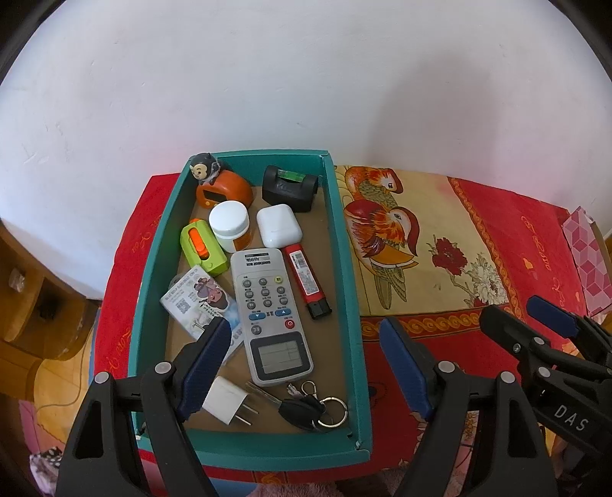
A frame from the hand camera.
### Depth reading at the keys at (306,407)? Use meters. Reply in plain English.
About 0.16 metres from the camera.

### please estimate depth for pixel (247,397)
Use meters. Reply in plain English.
0.18 metres from the camera.

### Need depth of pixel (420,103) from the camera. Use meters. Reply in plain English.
0.24 metres or so.

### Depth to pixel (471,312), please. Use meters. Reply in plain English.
0.23 metres, roughly.

